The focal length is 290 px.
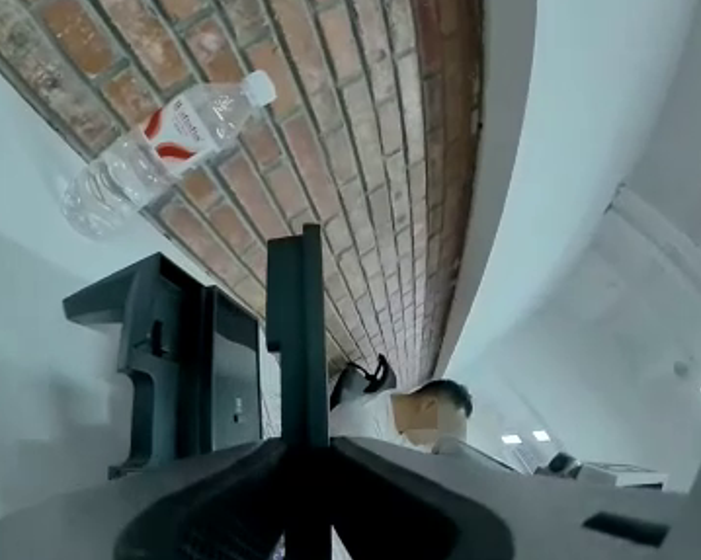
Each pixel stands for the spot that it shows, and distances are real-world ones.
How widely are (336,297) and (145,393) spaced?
0.741 metres

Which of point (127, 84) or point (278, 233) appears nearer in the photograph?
point (127, 84)

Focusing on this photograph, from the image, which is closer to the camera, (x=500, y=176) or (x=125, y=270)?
(x=125, y=270)

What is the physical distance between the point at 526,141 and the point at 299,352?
27.68 inches

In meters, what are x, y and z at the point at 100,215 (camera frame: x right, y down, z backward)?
(-0.231, -0.065, -0.215)

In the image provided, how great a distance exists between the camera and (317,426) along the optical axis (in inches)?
3.86

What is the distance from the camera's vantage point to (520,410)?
3.086 metres

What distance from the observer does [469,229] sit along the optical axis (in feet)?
3.060

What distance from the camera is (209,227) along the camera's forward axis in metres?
0.467

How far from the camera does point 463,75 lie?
0.546m

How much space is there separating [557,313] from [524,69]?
2.983m

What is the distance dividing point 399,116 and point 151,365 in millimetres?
581

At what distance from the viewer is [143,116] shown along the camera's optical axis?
0.963ft

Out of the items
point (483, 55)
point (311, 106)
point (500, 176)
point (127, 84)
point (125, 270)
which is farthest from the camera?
point (500, 176)

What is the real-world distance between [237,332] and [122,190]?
0.174m

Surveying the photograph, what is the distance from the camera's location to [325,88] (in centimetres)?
42.0

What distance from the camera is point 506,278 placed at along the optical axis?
1.247m

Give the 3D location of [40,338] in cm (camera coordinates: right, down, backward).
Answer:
(-18.7, 3.4, -11.8)

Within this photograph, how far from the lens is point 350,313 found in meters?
0.972

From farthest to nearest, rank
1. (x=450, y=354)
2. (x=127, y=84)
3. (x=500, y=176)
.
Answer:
(x=450, y=354)
(x=500, y=176)
(x=127, y=84)

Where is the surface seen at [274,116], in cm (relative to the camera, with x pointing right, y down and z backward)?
(-10.8, -25.0, -40.5)

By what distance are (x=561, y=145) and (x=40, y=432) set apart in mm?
1041

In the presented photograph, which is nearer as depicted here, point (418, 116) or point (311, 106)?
point (311, 106)
